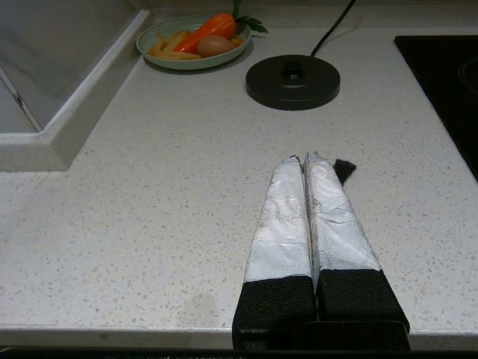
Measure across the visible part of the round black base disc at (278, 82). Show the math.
Actual size ≈ 13.3 cm
Opposite edges: (246, 82), (339, 82)
Size in the image = 339 - 246 = 93 px
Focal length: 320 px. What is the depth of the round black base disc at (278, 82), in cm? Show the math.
Distance from the camera = focal length * actual size / size in the image = 320 * 13.3 / 93 = 45.8 cm
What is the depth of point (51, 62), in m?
0.361
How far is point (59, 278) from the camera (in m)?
0.272
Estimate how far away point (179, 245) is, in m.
0.294
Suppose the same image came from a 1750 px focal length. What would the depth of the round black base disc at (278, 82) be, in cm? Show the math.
Distance from the camera = focal length * actual size / size in the image = 1750 * 13.3 / 93 = 250.3 cm
